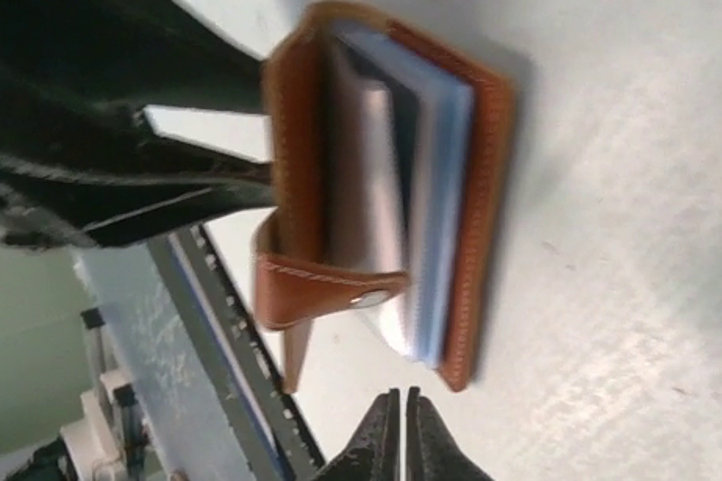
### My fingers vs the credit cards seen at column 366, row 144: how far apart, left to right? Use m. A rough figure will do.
Approximately 0.01 m to the left.

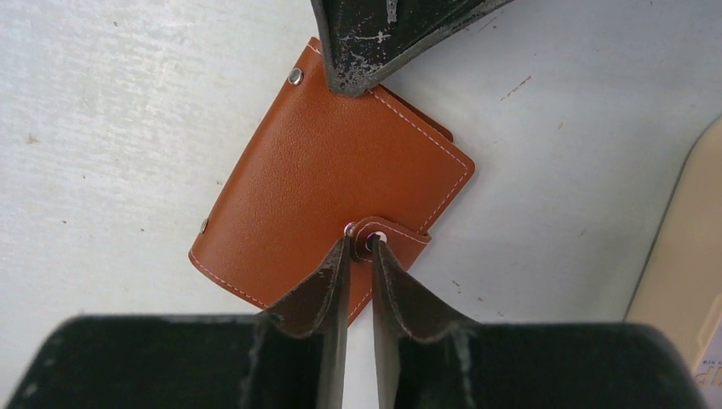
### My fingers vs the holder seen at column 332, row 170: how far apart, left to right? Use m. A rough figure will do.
Approximately 0.01 m to the left.

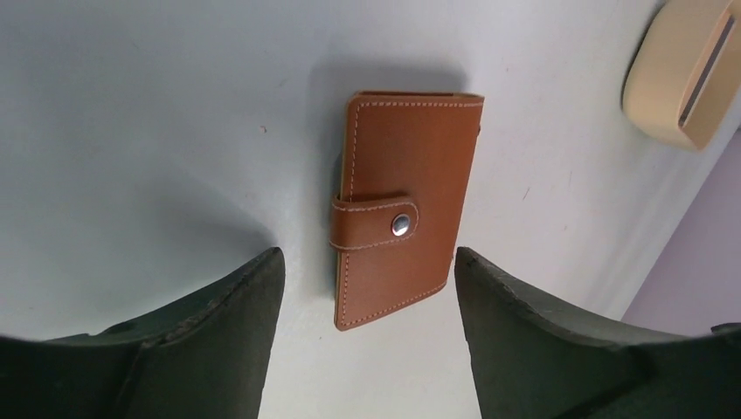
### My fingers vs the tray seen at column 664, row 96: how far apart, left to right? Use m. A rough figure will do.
Approximately 0.22 m to the right.

